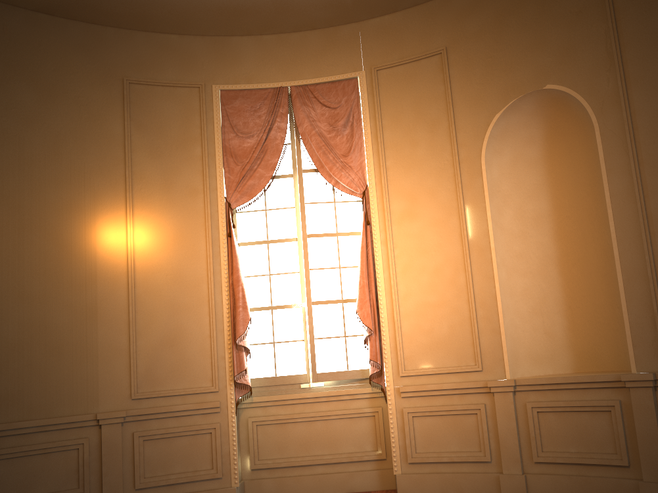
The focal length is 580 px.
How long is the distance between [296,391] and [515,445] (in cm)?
193

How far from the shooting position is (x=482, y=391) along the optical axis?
457 cm

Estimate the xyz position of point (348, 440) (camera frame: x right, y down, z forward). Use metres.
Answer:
(0.17, 1.72, 5.10)

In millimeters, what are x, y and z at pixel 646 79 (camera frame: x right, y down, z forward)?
(2195, -1157, 3995)

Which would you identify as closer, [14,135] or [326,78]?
[14,135]

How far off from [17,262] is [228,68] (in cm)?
252

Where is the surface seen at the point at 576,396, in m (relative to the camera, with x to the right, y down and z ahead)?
(1.82, 1.10, 4.17)

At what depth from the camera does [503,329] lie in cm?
456

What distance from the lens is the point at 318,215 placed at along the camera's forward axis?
17.8ft

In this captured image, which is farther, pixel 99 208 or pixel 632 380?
pixel 99 208

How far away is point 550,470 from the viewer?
422 cm

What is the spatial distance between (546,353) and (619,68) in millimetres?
2248

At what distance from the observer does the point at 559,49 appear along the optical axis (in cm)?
454

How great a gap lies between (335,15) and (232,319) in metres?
2.91

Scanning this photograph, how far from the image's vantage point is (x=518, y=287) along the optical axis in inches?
188

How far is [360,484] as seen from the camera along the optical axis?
4.98m

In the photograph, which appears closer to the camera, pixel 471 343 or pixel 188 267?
pixel 471 343

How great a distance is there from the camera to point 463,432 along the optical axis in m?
4.61

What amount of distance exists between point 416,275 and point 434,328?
477 millimetres

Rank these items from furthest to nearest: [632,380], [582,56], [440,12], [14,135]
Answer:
[440,12]
[14,135]
[582,56]
[632,380]

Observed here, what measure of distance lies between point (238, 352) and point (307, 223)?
4.36ft

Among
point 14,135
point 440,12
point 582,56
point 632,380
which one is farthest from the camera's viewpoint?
point 440,12

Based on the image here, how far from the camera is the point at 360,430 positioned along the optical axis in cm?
511
